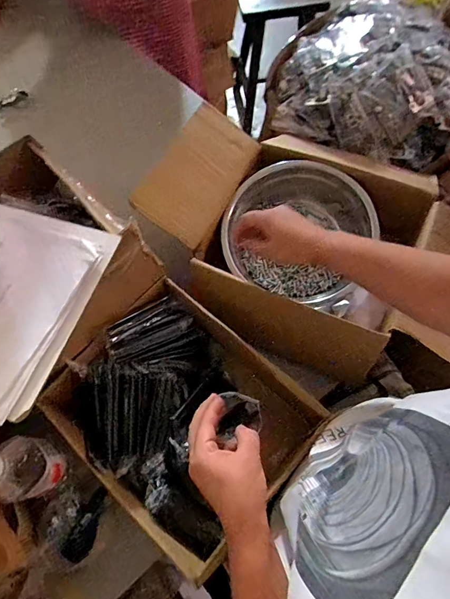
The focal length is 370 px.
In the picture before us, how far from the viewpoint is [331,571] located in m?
0.273

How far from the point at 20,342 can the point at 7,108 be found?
78.5 cm

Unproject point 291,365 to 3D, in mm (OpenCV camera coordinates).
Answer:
(111, 110, 619)

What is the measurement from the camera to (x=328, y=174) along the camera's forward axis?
25.42 inches

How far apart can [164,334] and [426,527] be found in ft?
1.311

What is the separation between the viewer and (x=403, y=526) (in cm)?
26.1

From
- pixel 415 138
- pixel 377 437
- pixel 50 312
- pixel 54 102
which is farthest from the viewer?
pixel 54 102

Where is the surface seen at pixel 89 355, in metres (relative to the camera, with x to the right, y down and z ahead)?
(-0.185, 0.077, 0.508)

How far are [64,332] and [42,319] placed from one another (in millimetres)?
30

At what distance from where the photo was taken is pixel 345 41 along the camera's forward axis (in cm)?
81.2

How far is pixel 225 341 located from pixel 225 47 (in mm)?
1759

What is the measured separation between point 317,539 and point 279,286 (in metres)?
0.400

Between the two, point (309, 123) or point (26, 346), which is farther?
point (309, 123)

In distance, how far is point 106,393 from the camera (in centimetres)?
51.4

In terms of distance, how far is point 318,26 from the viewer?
3.001 feet

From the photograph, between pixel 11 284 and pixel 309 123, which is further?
pixel 309 123

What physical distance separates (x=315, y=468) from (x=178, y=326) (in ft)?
0.939

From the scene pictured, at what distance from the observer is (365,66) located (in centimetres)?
73.6

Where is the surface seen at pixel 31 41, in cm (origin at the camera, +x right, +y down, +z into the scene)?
(-59.6, -79.7, 115.7)

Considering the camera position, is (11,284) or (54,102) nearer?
(11,284)

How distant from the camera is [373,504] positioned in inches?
11.26

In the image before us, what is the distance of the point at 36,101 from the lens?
90.6cm

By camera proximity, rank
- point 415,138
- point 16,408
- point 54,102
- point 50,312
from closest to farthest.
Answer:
point 16,408, point 50,312, point 415,138, point 54,102
